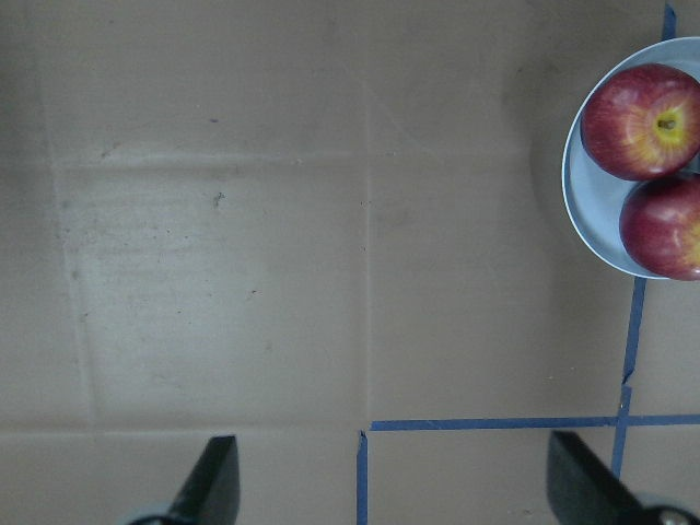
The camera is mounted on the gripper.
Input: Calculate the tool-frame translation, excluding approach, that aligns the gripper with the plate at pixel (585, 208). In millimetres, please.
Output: Right by 175 millimetres / up by 79 millimetres
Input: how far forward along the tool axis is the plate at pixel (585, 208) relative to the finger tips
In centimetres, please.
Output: Roughly 25.5 centimetres
